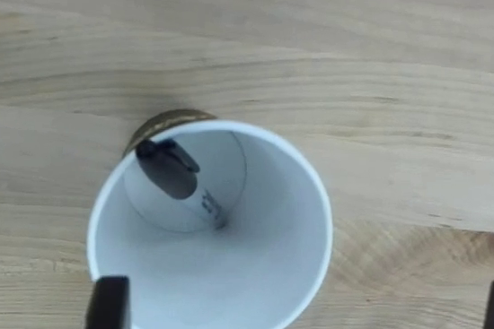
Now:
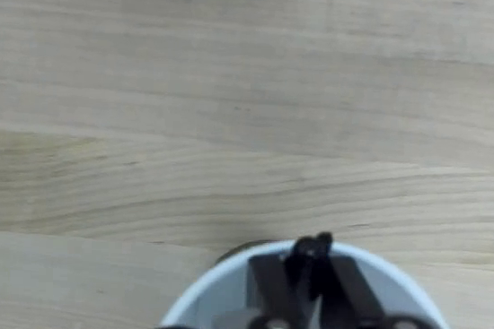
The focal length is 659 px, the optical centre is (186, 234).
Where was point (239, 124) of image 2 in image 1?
[149, 5]
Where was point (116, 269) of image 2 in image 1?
[38, 135]
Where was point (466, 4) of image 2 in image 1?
out of view
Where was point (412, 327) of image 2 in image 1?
on the gripper
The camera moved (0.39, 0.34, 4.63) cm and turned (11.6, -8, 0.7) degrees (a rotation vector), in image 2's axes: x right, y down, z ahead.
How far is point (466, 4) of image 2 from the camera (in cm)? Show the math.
Same point in image 1: out of view, so can't triangulate
Depth by eye ≈ 26.5 cm
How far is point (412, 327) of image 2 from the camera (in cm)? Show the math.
Same point in image 1: it moves with the camera, so can't triangulate
Depth by eye ≈ 12.8 cm
